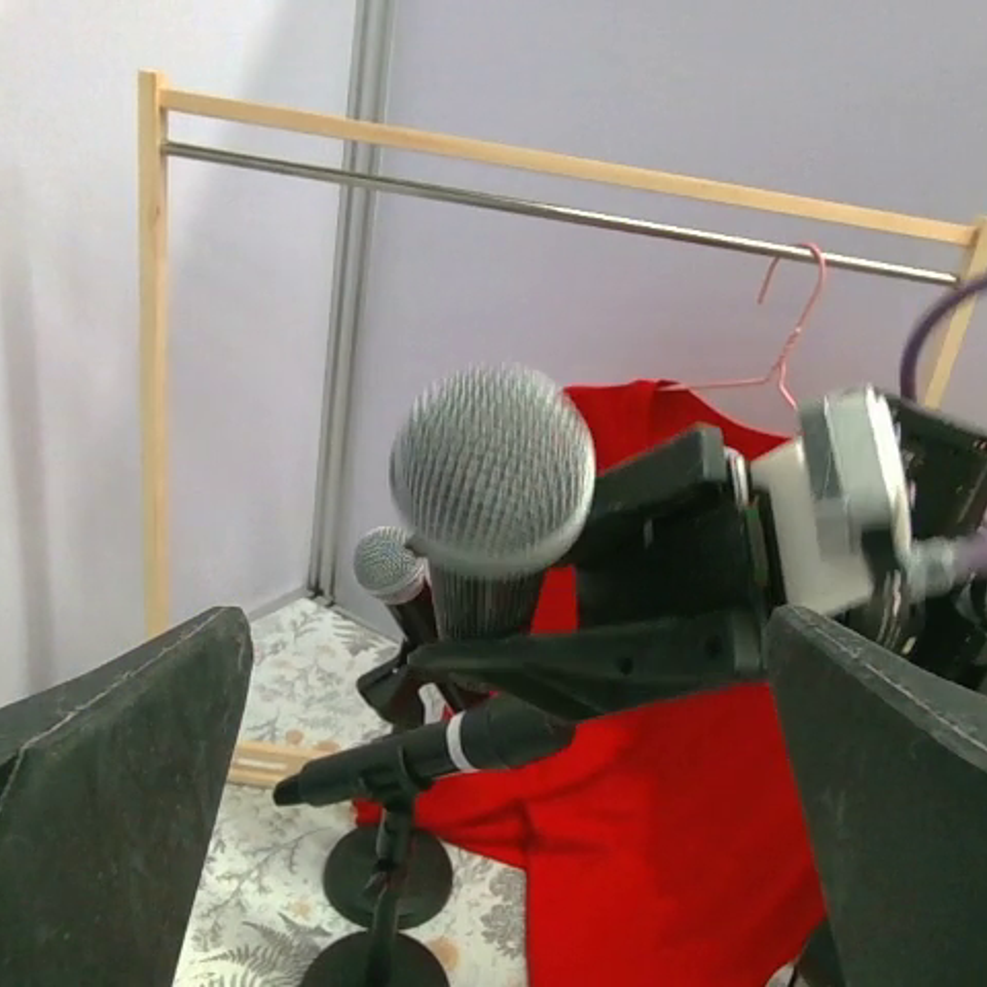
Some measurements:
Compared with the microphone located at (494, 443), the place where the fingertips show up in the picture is lower.
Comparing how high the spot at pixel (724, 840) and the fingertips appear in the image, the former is lower.
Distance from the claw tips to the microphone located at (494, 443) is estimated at 6.6 cm.
